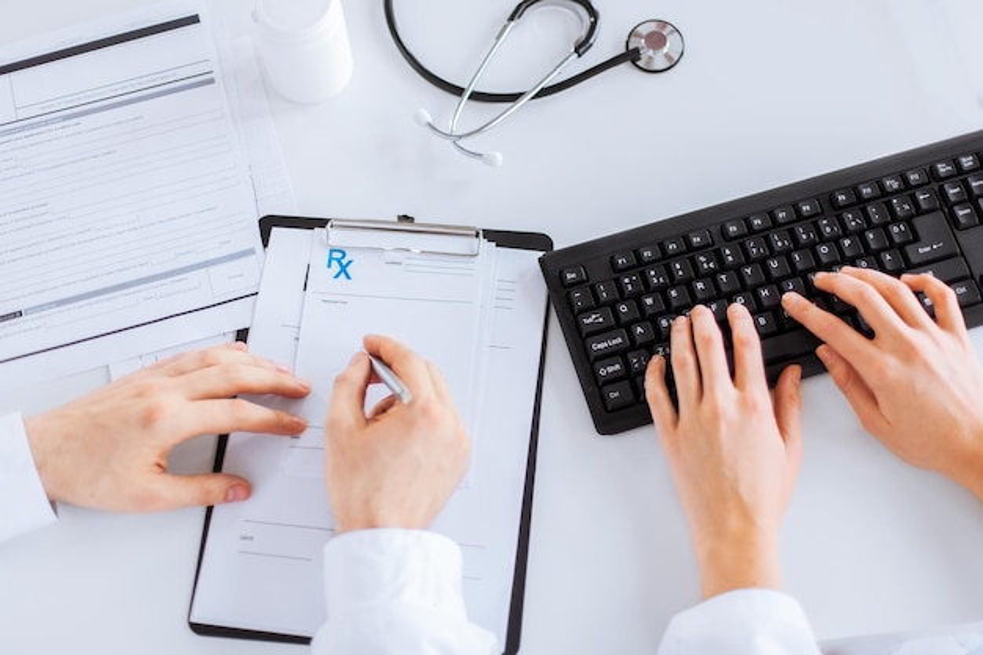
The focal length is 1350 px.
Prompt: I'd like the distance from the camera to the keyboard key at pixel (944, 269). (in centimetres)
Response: 103.1 cm.

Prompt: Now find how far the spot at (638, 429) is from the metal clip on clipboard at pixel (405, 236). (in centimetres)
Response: Best guess: 23.5 cm.

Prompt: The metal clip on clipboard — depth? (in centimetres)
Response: The metal clip on clipboard sits about 105.5 cm away.

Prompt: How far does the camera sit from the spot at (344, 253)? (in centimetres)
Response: It's roughly 105.5 cm from the lens.

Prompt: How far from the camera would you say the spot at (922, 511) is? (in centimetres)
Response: Close to 98.7 cm.

